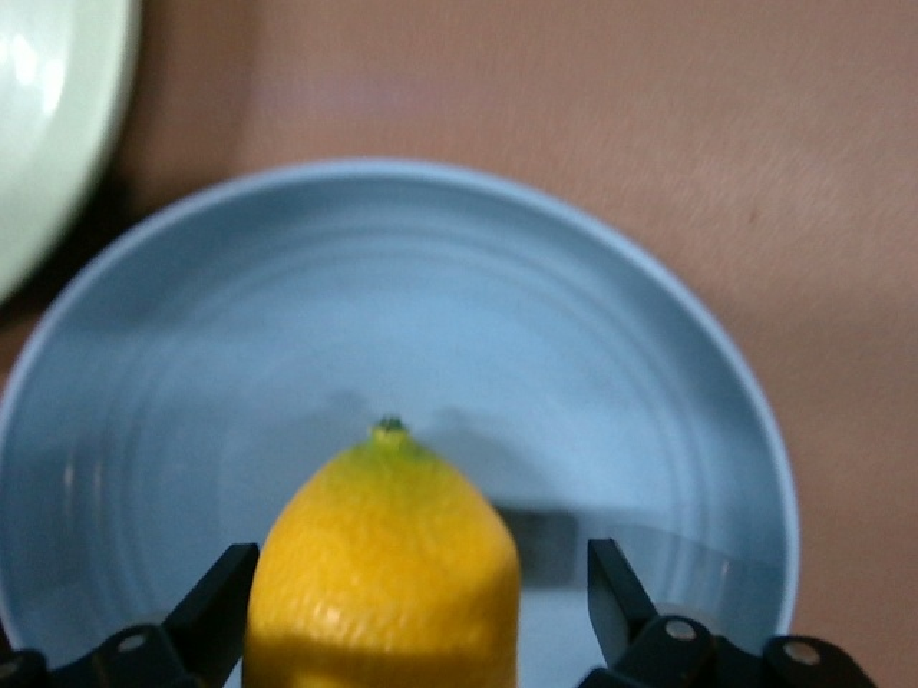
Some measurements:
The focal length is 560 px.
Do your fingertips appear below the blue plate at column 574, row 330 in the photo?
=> yes
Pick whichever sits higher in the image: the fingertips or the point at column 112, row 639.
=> the fingertips
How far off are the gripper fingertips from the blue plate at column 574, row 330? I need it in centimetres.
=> 8.0 centimetres
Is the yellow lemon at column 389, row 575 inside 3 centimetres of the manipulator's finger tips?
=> no
